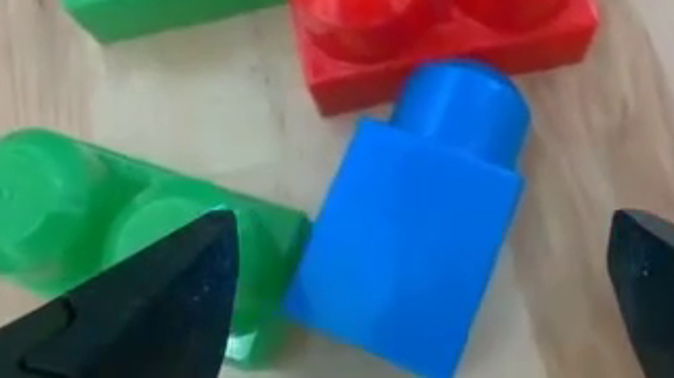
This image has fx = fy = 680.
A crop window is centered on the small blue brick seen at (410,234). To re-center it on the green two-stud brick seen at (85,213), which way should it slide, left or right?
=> left
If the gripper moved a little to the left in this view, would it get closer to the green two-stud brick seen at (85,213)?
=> yes
